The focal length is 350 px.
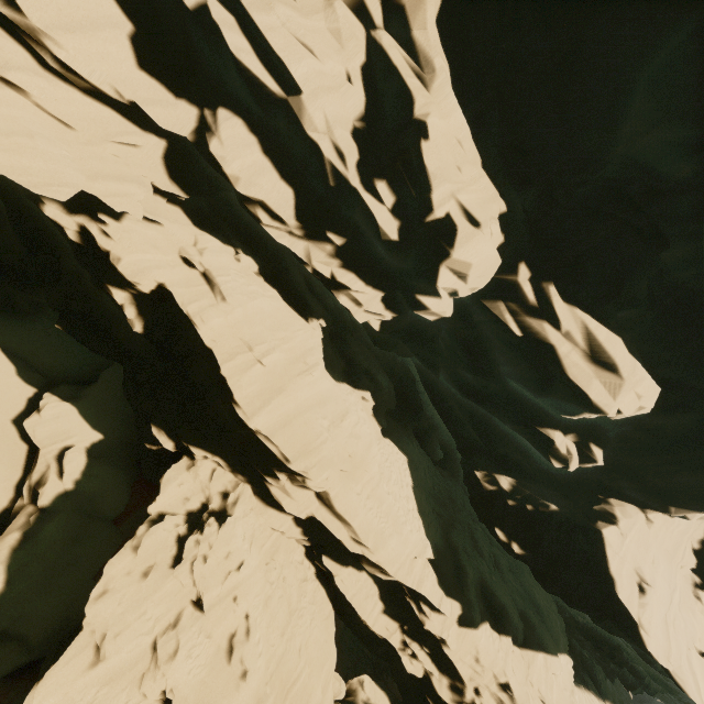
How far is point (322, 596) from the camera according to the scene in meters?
14.3

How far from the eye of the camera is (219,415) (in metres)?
12.9

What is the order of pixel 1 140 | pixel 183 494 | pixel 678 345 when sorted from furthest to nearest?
pixel 678 345, pixel 183 494, pixel 1 140

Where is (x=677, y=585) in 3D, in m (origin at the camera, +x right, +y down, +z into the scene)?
(14.57, 10.48, 15.78)

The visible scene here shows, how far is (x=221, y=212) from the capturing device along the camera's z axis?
42.1ft

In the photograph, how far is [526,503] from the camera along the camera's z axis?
17109 mm

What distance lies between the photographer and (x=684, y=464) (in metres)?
14.9

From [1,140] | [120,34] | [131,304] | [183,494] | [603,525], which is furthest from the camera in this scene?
[603,525]

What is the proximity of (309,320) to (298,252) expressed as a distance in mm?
3273

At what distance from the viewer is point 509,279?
13164 mm

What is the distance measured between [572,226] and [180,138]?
13732 mm

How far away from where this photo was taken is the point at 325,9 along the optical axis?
8445mm

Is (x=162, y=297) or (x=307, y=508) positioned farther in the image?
(x=307, y=508)

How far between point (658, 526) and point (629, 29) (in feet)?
65.0

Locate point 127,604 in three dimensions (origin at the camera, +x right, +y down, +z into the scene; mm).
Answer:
(-6026, 6763, 9430)

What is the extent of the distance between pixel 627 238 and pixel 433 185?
25.6 ft

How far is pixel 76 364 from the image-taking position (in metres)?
17.0

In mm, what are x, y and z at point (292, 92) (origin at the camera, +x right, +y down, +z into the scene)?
(-1465, -6330, 8602)

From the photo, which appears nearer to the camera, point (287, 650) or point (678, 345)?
point (287, 650)

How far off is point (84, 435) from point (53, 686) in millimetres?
9159

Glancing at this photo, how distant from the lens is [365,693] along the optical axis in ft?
51.5

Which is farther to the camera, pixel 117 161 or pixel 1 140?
pixel 117 161

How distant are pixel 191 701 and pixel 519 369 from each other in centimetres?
1451
